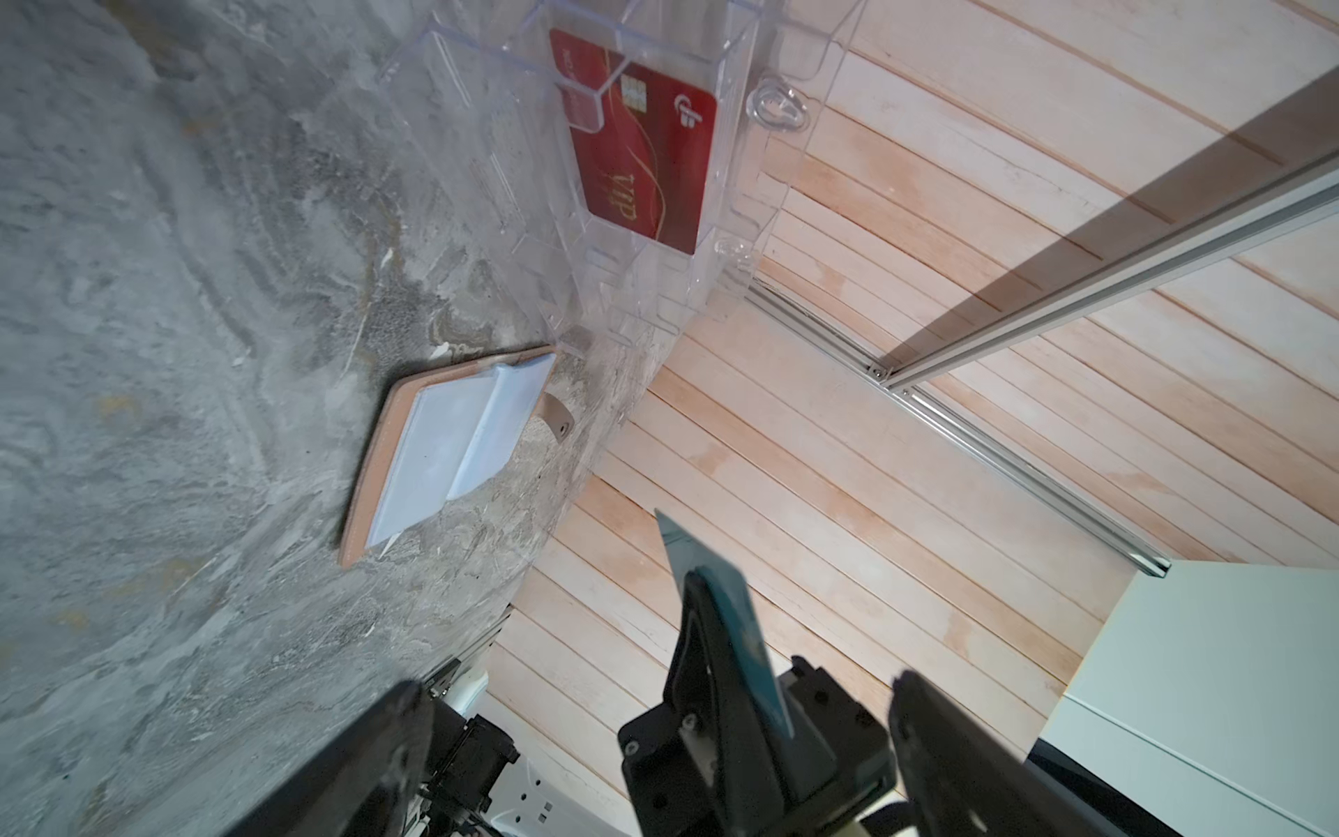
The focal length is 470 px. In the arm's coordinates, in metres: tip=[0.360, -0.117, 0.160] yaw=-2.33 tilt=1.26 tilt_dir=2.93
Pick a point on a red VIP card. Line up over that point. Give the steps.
Red VIP card: at (667, 152)
Spot straight below the gripper: (125, 325)
Error right in the picture: about 0.136 m
Error up in the picture: about -0.058 m (as if seen from straight overhead; perspective puts the point's pixel above the landing spot)
Picture right, in the arm's axes = (cos(yaw), sin(yaw)) = (cos(-2.33), sin(-2.33)) = (-0.688, -0.725)
Picture up, in the arm's axes = (-sin(yaw), cos(yaw)) = (0.725, -0.688)
Move = error right * picture right + error up * picture up = 0.136 * (-0.688, -0.725) + (-0.058) * (0.725, -0.688) = (-0.136, -0.059) m
Goal = tip + move = (0.360, -0.117) + (-0.136, -0.059) = (0.224, -0.176) m
Distance to move = sqrt((-0.136)^2 + (-0.059)^2) = 0.148 m
Lined up before moving (within 0.02 m)? 0.148 >= 0.02, so no
